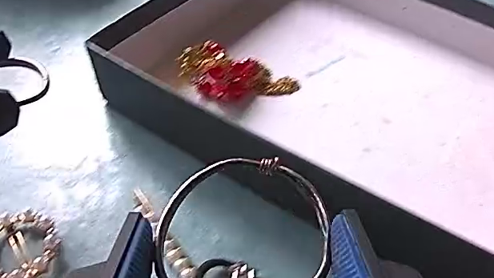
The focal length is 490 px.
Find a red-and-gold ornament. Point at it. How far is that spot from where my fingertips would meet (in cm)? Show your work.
Where the fingertips would meet: pixel (240, 243), depth ≈ 12.9 cm
Red-and-gold ornament: pixel (236, 73), depth ≈ 26.8 cm
Ahead = object depth − fingertip depth = 26.8 − 12.9 = 13.9 cm
Right of the fingertips ≈ -0.1 cm
Down from the fingertips ≈ -5.5 cm
Total distance = √(ahead² + right² + down²) = √(13.9² + (-0.1)² + (-5.5)²) = 14.9 cm
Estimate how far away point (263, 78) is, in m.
0.274
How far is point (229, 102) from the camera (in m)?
0.267
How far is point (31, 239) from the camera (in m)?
0.205
